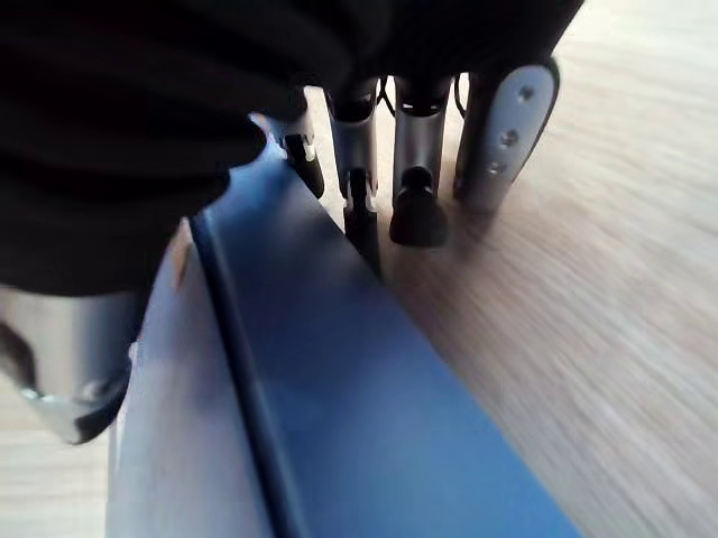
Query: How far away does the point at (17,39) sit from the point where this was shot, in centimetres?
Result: 4.7 cm.
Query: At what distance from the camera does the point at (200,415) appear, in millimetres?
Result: 77 mm.
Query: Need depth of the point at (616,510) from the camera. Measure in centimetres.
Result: 9.1 cm.
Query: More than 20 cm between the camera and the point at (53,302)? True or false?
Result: False.
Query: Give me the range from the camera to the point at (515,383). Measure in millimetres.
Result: 117 mm.
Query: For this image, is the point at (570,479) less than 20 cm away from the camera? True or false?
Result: True.
